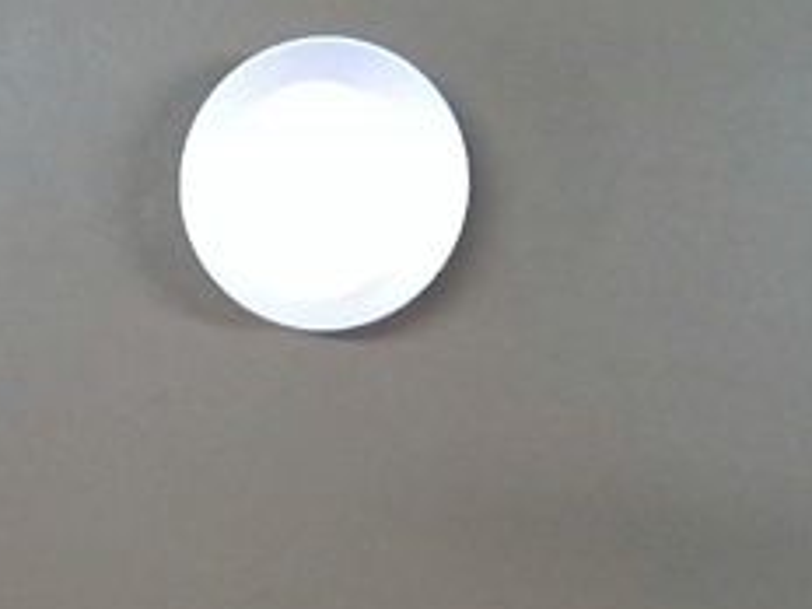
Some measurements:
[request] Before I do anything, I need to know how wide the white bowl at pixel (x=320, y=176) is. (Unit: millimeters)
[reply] 123mm
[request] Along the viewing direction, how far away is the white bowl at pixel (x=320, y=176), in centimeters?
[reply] 59.5cm
